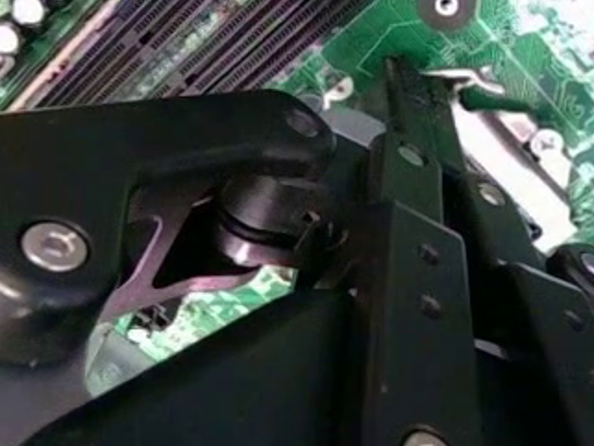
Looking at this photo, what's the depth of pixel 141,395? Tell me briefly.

The z-distance from the camera to pixel 141,395 is 6.7 cm.

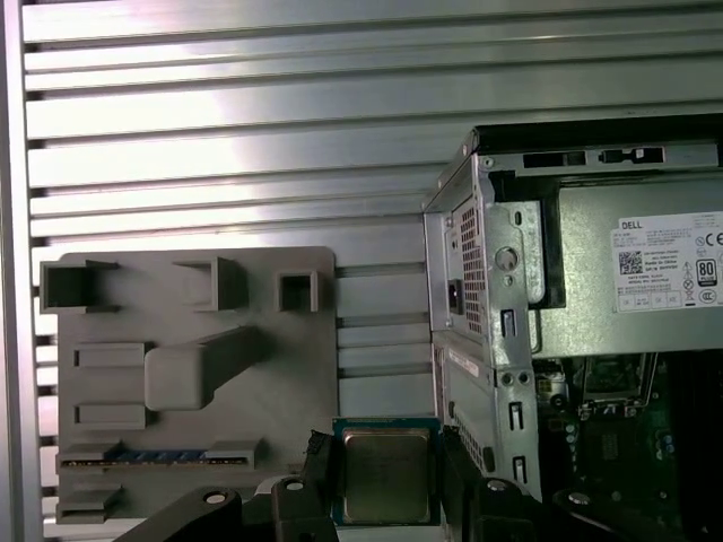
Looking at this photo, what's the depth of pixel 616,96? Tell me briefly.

The z-distance from the camera to pixel 616,96 is 36.1 cm.

